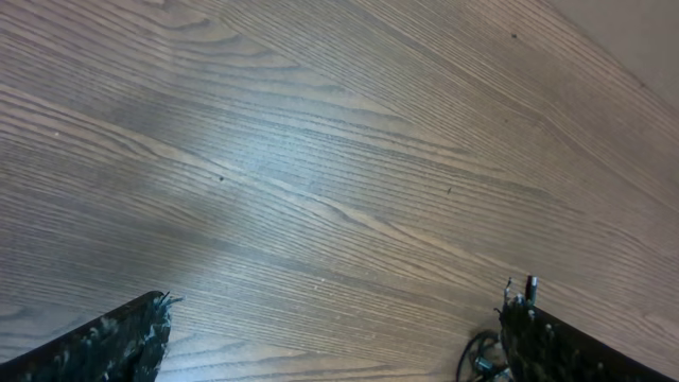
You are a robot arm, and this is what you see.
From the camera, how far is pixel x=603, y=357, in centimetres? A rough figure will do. about 6 centimetres
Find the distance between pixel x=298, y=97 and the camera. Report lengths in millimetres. about 354 millimetres
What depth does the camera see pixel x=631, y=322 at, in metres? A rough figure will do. about 0.62 metres
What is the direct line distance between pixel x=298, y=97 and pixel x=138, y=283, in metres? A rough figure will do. about 0.23 metres
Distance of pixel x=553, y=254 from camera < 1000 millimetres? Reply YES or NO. YES
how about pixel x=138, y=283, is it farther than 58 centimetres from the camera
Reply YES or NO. NO
